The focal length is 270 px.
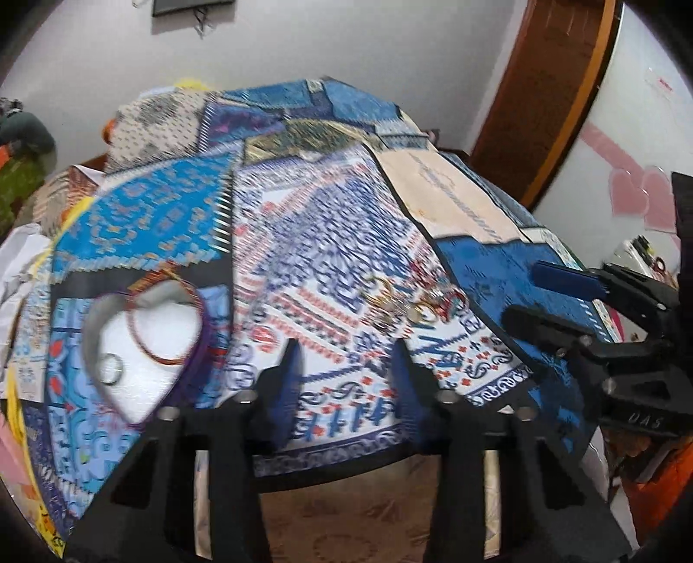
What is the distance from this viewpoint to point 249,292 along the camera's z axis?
0.189 m

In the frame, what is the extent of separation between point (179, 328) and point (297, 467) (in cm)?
10.9

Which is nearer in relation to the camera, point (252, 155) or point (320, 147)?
point (252, 155)

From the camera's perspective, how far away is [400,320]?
0.154 meters

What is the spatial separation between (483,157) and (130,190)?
2260 mm

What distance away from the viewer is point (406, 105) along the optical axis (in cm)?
149.3

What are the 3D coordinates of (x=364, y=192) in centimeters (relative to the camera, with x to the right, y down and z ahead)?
(1.5, -7.5, 22.3)

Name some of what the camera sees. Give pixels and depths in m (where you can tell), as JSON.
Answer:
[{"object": "thin red-and-gold bangle", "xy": [166, 323]}, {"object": "heart-shaped box", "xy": [129, 372], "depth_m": 0.113}]

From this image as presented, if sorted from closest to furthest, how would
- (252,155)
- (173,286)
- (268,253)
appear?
1. (173,286)
2. (268,253)
3. (252,155)

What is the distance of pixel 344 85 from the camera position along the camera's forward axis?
25.48 inches

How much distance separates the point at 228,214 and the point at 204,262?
62mm

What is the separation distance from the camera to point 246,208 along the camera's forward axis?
0.247 meters

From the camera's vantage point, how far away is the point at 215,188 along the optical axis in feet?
0.840

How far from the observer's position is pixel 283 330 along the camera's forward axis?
14.0cm

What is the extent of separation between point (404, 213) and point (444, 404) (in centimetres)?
18.5

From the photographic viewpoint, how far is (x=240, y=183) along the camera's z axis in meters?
0.262

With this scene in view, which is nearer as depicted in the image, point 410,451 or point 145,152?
point 410,451

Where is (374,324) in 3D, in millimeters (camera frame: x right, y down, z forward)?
(15, 26, 150)
